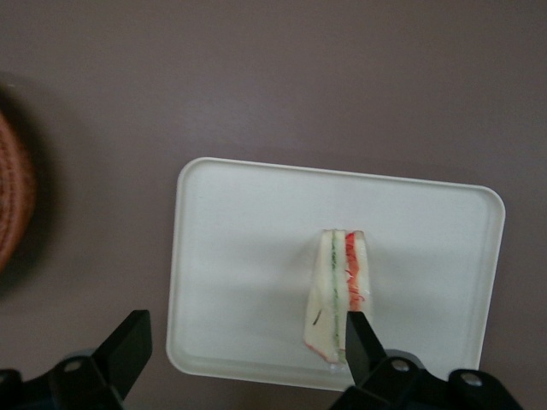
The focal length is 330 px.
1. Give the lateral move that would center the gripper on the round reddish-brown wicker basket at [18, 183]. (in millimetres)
250 to the left
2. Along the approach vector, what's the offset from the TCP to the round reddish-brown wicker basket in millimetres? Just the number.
185
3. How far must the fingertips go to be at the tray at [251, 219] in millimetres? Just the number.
234
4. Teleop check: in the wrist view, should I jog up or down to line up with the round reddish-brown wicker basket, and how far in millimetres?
49 up
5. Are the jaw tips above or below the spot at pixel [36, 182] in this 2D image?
below
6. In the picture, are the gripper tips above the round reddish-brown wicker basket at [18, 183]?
no
